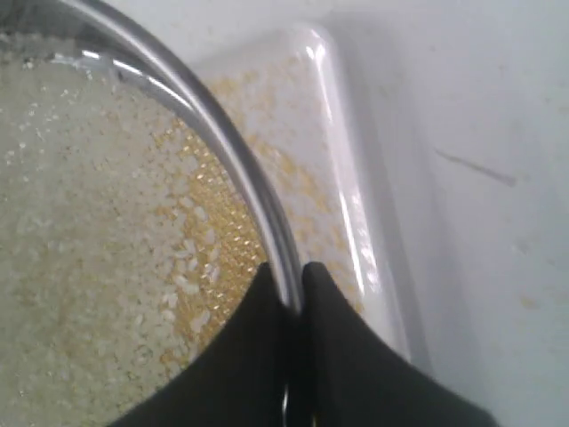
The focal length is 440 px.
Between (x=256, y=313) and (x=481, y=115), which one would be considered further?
(x=481, y=115)

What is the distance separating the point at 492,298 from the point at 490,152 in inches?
2.51

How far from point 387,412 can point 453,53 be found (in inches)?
7.64

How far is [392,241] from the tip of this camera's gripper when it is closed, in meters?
0.10

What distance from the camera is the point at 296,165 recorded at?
0.735ft

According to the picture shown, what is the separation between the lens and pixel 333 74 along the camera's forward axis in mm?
228

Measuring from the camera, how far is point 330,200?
214mm

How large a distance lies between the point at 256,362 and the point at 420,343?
13.6 centimetres

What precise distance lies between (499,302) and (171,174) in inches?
5.60

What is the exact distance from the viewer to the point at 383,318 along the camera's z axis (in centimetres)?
19.4

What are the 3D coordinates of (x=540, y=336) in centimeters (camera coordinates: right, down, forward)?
(10.3, 5.7, 17.7)

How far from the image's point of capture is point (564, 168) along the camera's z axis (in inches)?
7.36

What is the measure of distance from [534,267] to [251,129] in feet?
0.49

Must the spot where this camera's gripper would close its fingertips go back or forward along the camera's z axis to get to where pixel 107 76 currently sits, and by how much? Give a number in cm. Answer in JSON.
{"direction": "forward", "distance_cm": 2.1}

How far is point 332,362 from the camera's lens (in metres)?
0.07

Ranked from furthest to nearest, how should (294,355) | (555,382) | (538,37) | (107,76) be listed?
(538,37)
(555,382)
(107,76)
(294,355)

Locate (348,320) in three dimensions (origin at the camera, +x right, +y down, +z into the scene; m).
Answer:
(0.013, 0.024, 0.085)

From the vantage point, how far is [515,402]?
17.5 cm

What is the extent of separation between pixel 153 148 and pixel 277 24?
0.447 ft

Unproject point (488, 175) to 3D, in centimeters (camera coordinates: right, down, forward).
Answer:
(9.1, -0.8, 19.6)

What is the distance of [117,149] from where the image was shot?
5.77 inches

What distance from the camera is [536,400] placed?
173mm

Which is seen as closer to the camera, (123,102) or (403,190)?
(123,102)

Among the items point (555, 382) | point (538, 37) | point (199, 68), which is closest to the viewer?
point (555, 382)

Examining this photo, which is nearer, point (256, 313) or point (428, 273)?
point (256, 313)

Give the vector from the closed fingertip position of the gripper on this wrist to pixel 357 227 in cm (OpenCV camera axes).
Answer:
(3.6, -1.7, 8.6)

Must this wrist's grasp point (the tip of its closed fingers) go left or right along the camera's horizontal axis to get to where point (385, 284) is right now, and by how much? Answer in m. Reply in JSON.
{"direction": "right", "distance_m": 0.046}
